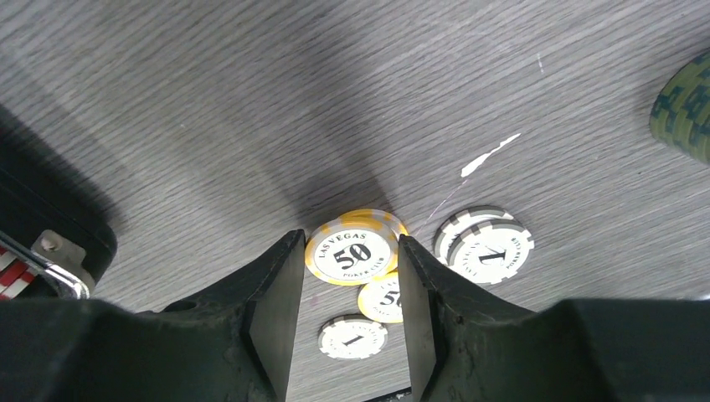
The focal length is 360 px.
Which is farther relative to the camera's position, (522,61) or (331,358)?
(331,358)

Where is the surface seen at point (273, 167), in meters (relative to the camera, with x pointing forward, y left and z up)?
(0.138, 0.032, 0.013)

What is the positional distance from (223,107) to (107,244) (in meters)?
0.069

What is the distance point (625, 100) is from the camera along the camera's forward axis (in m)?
0.134

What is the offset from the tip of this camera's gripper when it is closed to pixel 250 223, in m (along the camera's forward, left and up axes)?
(0.004, 0.042, 0.008)

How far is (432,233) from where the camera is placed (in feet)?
0.540

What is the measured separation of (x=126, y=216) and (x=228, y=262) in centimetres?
4.6

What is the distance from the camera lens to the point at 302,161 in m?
0.138

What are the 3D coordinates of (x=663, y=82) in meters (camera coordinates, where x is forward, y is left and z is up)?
(0.130, -0.111, 0.044)

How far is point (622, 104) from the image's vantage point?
13.4cm

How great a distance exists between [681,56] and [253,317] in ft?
0.533

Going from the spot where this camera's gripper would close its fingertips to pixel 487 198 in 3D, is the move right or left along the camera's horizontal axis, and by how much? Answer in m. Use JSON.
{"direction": "right", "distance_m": 0.059}

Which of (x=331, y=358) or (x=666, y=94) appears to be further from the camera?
(x=331, y=358)

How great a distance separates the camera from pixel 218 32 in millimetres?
110

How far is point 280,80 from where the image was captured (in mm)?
120

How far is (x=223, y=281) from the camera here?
0.306 feet

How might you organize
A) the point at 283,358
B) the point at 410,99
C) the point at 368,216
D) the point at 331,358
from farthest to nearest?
1. the point at 331,358
2. the point at 368,216
3. the point at 410,99
4. the point at 283,358

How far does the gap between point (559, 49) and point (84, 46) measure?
0.152 meters

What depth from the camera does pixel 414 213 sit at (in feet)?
0.516

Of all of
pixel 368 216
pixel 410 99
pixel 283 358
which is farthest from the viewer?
pixel 368 216

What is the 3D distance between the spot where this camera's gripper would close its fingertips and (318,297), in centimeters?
5.0

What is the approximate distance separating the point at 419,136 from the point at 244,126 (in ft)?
0.210

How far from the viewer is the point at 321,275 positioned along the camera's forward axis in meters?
0.154

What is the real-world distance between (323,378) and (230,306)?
0.596ft

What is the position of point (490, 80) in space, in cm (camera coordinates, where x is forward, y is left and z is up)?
(12.5, -4.6, 4.2)

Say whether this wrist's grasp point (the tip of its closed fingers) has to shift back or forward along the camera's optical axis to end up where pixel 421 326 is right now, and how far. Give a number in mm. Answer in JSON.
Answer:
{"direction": "back", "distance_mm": 59}
